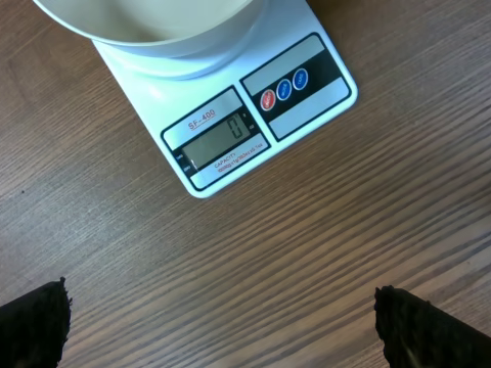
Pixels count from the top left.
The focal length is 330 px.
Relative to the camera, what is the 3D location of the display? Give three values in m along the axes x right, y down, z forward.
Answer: -0.002, -0.040, 0.256
